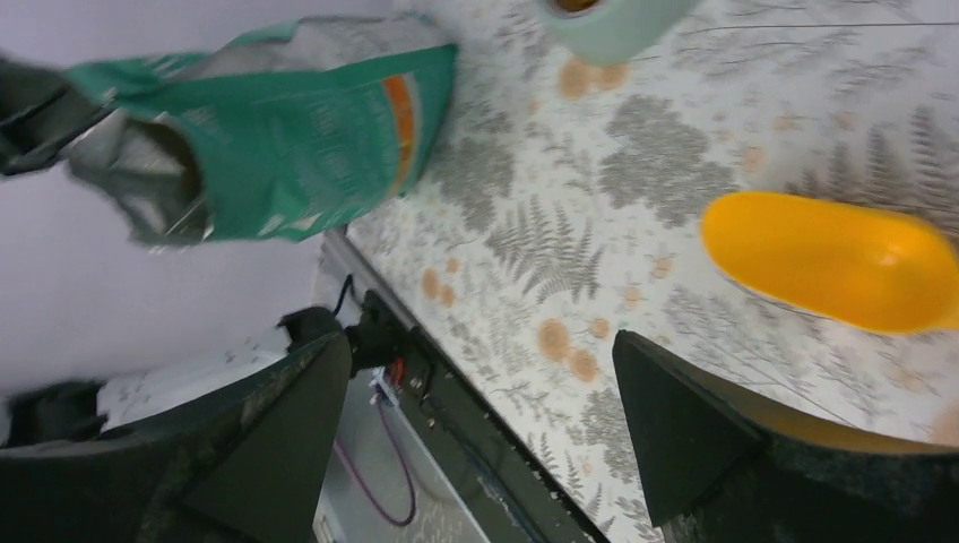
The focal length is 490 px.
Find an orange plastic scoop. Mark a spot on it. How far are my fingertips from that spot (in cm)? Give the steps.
Where the fingertips would meet: pixel (481, 337), depth ≈ 14.9 cm
Orange plastic scoop: pixel (857, 263), depth ≈ 26.3 cm
Forward = object depth − fingertip depth = 26.3 − 14.9 = 11.4 cm
Right of the fingertips ≈ 20.4 cm
Down from the fingertips ≈ -2.6 cm
Total distance = √(forward² + right² + down²) = √(11.4² + 20.4² + (-2.6)²) = 23.5 cm
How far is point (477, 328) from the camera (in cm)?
54.9
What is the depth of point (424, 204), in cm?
63.0
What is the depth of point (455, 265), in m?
0.580
